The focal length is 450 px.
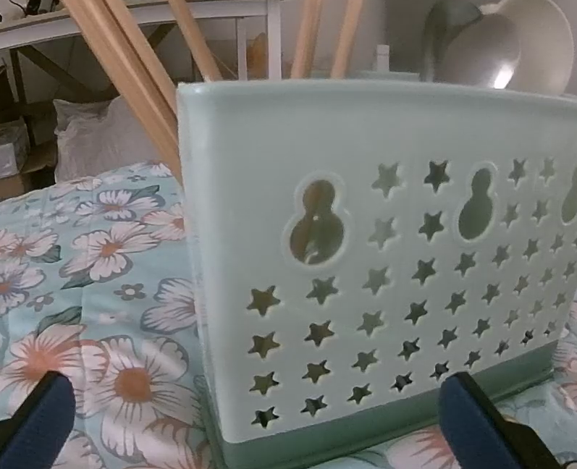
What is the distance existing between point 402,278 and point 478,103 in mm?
66

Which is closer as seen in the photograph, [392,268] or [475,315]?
[392,268]

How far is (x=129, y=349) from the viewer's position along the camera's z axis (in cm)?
22.3

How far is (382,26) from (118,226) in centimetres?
226.9

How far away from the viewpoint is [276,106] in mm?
114

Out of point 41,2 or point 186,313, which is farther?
point 41,2

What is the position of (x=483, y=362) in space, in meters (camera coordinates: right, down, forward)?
(0.096, 0.061, 0.197)

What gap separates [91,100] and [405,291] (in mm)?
1829

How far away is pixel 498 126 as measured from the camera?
14.0 centimetres

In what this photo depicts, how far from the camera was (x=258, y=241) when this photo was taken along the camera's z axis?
13.0 centimetres

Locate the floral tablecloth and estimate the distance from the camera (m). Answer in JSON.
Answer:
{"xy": [77, 362], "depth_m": 0.213}

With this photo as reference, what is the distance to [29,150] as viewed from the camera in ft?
4.172

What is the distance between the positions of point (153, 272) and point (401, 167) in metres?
0.208

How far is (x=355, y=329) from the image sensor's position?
0.158 meters

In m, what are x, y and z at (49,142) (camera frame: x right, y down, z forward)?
(-0.803, -0.325, 1.345)

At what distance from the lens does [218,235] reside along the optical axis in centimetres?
12.6

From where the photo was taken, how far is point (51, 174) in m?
1.247
